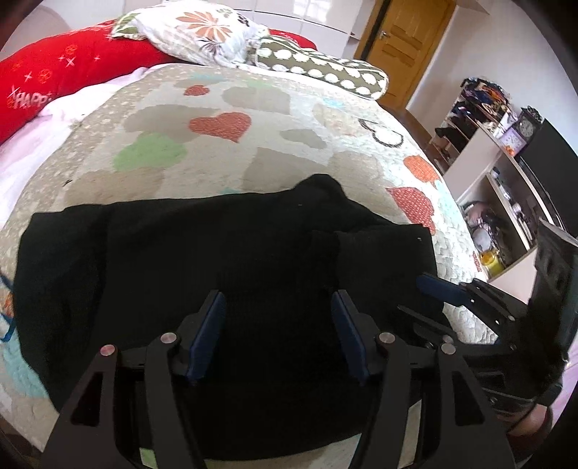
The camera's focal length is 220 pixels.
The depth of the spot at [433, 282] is 15.9 cm.
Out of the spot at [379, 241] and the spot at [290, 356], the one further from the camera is the spot at [379, 241].
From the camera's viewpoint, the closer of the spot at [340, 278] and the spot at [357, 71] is the spot at [340, 278].
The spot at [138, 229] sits 13.7 cm from the camera.
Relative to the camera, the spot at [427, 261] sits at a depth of 18.9 cm.
